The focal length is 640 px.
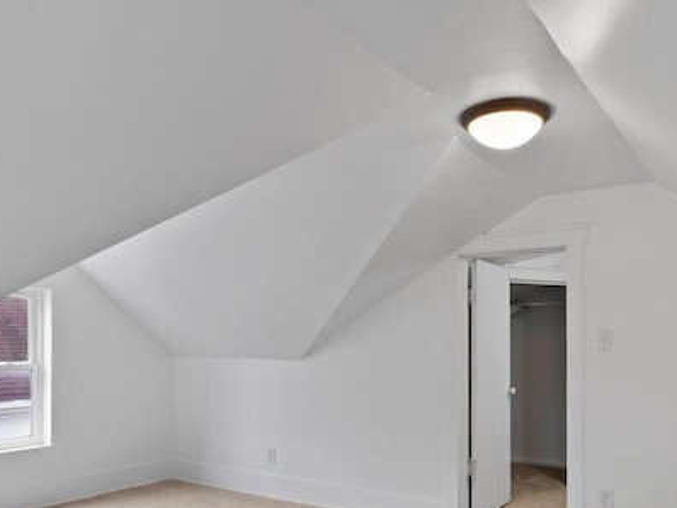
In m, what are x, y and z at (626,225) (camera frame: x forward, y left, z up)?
(3.73, -1.72, 0.17)

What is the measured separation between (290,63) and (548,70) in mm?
973

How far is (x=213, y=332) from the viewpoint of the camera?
5158mm

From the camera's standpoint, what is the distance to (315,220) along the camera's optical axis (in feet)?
12.2

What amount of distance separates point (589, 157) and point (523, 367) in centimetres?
381

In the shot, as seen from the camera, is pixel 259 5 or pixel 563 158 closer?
pixel 259 5

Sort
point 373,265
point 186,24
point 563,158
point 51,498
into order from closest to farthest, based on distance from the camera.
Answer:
point 186,24, point 563,158, point 373,265, point 51,498

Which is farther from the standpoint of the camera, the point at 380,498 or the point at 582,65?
the point at 380,498

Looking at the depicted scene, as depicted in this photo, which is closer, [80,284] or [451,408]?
[451,408]

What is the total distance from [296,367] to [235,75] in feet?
11.1

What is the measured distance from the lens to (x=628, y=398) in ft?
11.8

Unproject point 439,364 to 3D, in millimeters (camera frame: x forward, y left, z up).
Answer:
(4338, -707, -774)

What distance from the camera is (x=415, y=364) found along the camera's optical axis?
4.45 m

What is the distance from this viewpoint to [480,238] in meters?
4.29

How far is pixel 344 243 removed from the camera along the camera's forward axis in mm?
3857

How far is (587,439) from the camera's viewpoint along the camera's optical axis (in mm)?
3688

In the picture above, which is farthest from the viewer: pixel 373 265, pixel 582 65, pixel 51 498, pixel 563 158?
pixel 51 498

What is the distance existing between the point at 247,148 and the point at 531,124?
3.90ft

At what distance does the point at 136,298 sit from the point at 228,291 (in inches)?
44.2

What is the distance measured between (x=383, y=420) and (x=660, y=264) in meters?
2.15

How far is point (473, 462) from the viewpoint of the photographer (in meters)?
4.28

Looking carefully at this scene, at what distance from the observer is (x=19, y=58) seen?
171 cm

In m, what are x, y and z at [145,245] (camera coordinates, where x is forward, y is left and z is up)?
(4.53, 1.34, 0.05)
